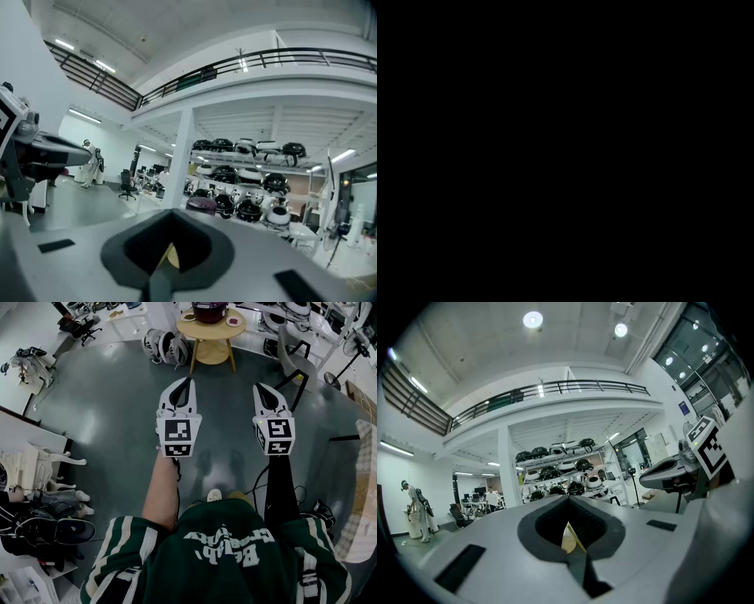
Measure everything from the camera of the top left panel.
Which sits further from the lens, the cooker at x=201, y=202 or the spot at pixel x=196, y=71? the spot at pixel x=196, y=71
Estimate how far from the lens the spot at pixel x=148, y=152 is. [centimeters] about 602.6 centimeters
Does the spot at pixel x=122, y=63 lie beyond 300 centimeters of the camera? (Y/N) Y
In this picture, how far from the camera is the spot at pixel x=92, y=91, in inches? about 91.2 inches
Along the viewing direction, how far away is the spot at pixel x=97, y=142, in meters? about 3.380 meters
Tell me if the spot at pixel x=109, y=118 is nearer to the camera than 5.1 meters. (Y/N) Y
